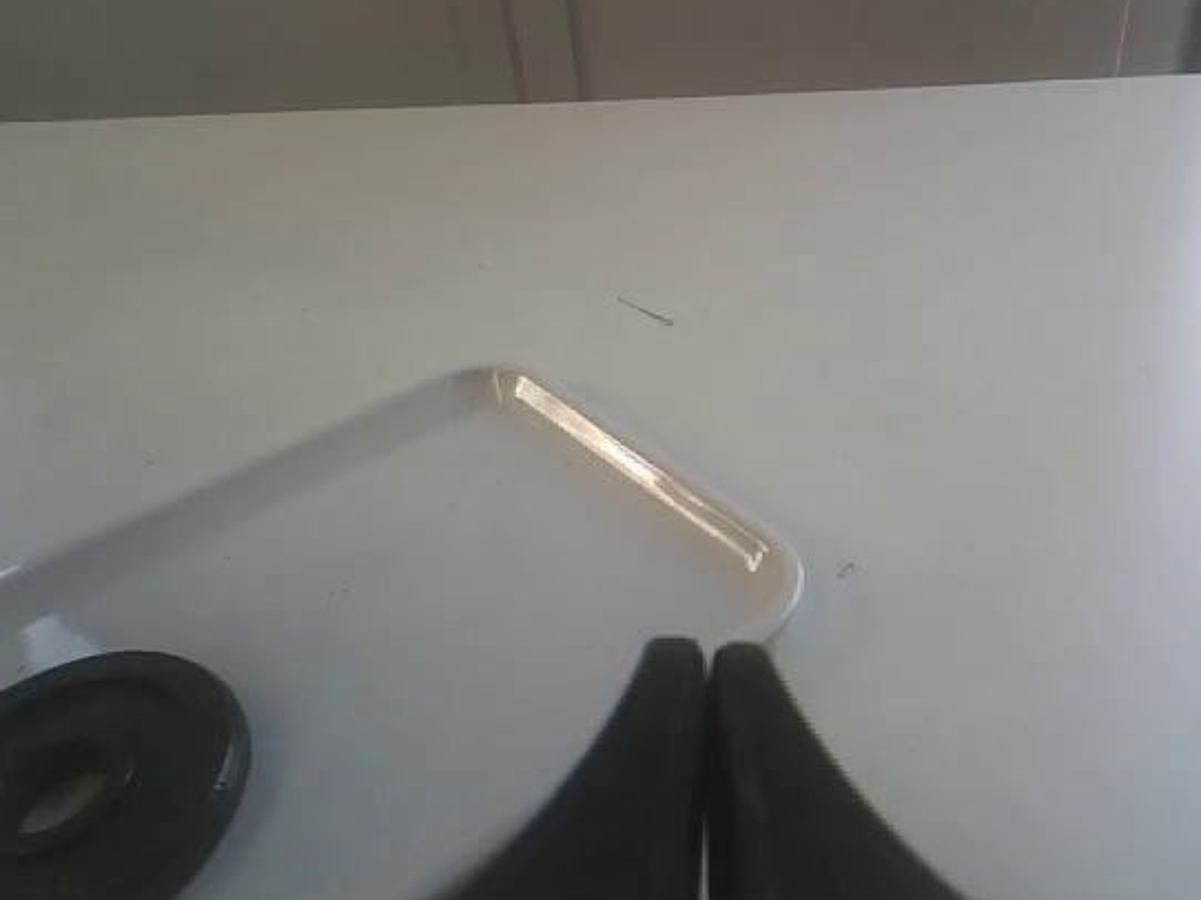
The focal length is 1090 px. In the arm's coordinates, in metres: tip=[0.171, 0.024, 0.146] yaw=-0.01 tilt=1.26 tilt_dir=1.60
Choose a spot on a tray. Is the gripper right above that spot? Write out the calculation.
Tray: pixel (552, 515)
Going straight down, the gripper lands: below the image
Offset right in the image ≈ -0.068 m
Offset up in the image ≈ 0.201 m
Image right, in the arm's axes = (cos(yaw), sin(yaw)) = (cos(-0.01), sin(-0.01)) = (1.000, -0.010)
Image up, in the arm's axes = (-sin(yaw), cos(yaw)) = (0.010, 1.000)
Move = offset right × image right + offset up × image up = -0.068 × (1.000, -0.010) + 0.201 × (0.010, 1.000) = (-0.066, 0.202) m
New position = tip + move = (0.171, 0.024) + (-0.066, 0.202) = (0.105, 0.226) m
Length of the move = √((-0.066)² + 0.202²) = 0.213 m
Lined up (within 0.02 m)? 0.213 ≥ 0.02, so no
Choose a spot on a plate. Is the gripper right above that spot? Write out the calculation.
Plate: pixel (87, 790)
Going straight down, the gripper lands: below the image
Offset right in the image ≈ -0.185 m
Offset up in the image ≈ 0.100 m
Image right, in the arm's axes = (cos(yaw), sin(yaw)) = (cos(-0.01), sin(-0.01)) = (1.000, -0.010)
Image up, in the arm's axes = (-sin(yaw), cos(yaw)) = (0.010, 1.000)
Move = offset right × image right + offset up × image up = -0.185 × (1.000, -0.010) + 0.100 × (0.010, 1.000) = (-0.184, 0.102) m
New position = tip + move = (0.171, 0.024) + (-0.184, 0.102) = (-0.013, 0.126) m
Length of the move = √((-0.184)² + 0.102²) = 0.210 m
Lined up (within 0.02 m)? 0.210 ≥ 0.02, so no
